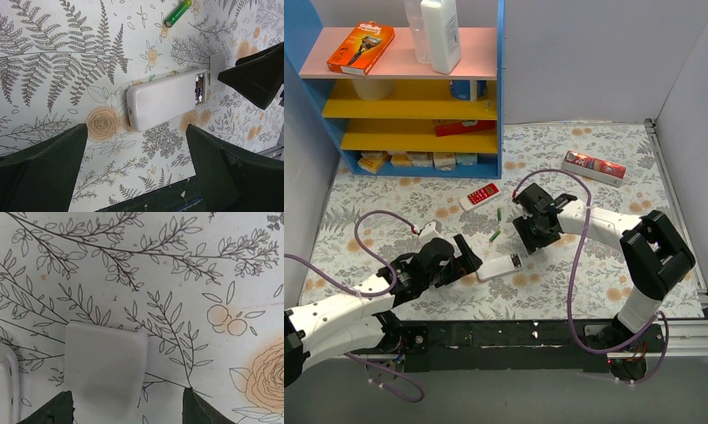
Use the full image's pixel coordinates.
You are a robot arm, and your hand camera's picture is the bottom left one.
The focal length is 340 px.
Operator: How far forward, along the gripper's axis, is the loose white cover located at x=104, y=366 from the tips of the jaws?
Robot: The loose white cover located at x=104, y=366: 0.016 m.
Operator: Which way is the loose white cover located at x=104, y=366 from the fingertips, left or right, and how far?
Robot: For the loose white cover located at x=104, y=366: 0.011 m left.
